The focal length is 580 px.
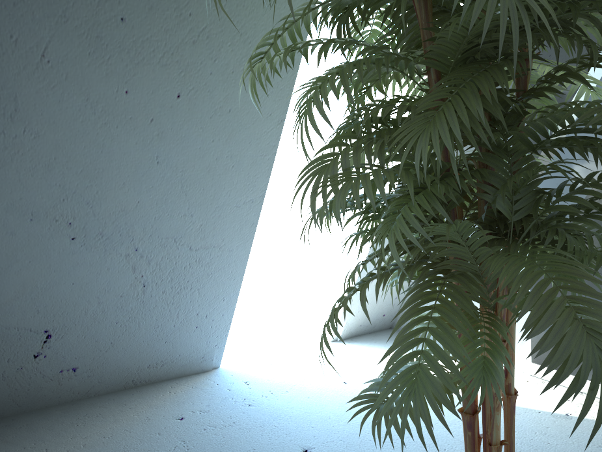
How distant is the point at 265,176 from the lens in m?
2.23

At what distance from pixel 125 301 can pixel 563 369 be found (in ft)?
6.24

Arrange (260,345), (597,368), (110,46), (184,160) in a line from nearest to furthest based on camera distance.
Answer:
(597,368)
(110,46)
(184,160)
(260,345)

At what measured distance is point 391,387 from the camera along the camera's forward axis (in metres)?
0.98

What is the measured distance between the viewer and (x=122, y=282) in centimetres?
227

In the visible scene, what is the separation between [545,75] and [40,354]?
2.11 m

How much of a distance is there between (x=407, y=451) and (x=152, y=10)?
162 cm

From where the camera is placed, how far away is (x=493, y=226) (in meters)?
1.14

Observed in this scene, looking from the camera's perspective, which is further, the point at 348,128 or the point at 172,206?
the point at 172,206

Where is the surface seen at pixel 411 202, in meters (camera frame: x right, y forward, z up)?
(0.20, 1.05, 0.04)

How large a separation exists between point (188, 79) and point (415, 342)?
1.18m

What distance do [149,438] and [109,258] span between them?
2.28 feet

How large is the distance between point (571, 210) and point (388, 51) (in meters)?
0.46

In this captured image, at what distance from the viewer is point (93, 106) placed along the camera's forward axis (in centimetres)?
174

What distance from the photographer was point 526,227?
1.09 meters

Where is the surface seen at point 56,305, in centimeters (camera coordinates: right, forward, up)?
(-92, 220, -30)

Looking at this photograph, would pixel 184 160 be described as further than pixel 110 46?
Yes

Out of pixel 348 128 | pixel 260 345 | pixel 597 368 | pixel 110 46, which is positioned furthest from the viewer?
pixel 260 345

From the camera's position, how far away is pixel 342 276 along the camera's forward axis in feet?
10.1

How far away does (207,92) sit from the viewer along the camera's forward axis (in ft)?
6.15

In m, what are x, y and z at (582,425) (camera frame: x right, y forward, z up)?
(1.03, 2.08, -0.73)

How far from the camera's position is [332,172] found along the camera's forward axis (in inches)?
39.5

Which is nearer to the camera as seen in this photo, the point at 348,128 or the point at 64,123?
the point at 348,128
